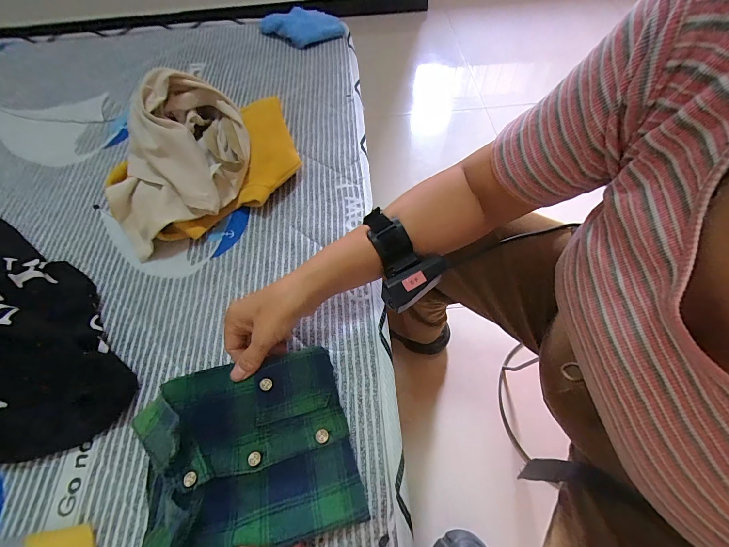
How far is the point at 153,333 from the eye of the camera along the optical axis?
1.263 ft

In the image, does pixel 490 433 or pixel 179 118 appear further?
pixel 490 433

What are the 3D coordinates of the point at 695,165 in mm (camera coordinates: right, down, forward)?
(187, -61, 185)

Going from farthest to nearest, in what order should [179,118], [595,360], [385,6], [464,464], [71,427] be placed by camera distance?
[385,6] > [464,464] > [179,118] > [71,427] > [595,360]

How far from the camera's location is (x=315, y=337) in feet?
1.222

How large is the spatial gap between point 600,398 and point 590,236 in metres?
0.129

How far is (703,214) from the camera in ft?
0.605

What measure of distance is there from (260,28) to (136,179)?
474 millimetres

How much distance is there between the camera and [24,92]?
63.8 cm

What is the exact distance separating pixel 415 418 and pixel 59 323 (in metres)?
0.634

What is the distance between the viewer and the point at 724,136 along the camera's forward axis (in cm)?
17.2

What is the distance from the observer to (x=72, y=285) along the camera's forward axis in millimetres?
401

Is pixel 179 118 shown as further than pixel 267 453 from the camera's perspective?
Yes

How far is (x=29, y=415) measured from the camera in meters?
0.310

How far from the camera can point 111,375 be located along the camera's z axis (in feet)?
1.148

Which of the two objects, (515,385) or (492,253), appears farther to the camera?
(515,385)

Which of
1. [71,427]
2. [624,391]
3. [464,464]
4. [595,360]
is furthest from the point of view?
[464,464]

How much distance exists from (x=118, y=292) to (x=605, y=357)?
1.725 feet

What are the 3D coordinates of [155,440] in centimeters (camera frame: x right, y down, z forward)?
(-17.8, 14.2, 28.0)

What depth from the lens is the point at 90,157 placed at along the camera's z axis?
1.797 feet

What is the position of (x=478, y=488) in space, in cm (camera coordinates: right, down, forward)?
(22.8, 42.8, 65.6)

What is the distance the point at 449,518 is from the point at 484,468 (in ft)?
0.387

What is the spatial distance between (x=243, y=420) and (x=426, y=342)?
0.495 metres
